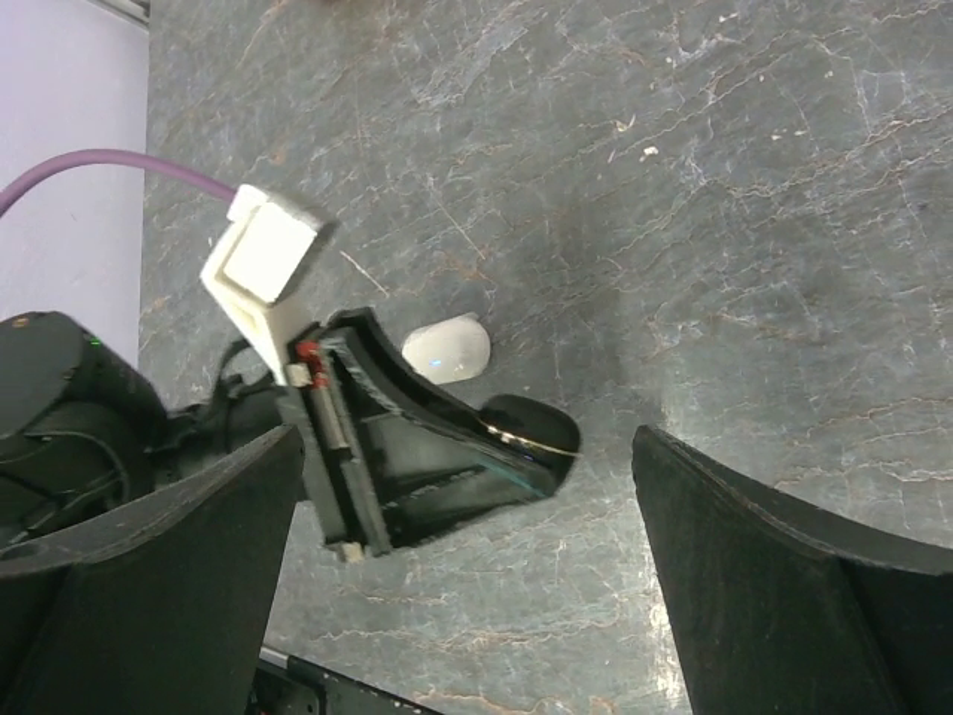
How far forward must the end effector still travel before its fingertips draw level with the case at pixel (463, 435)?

About 59 millimetres

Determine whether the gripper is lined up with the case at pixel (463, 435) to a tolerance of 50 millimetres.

No

